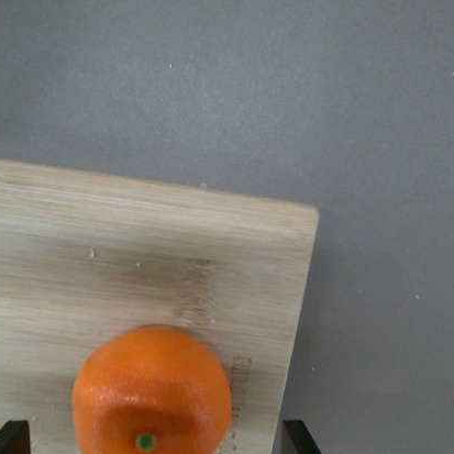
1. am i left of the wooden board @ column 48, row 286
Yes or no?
no
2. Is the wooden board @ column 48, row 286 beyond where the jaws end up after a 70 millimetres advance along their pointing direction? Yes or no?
no
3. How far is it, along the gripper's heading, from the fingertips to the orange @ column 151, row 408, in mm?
Looks like 10 millimetres.
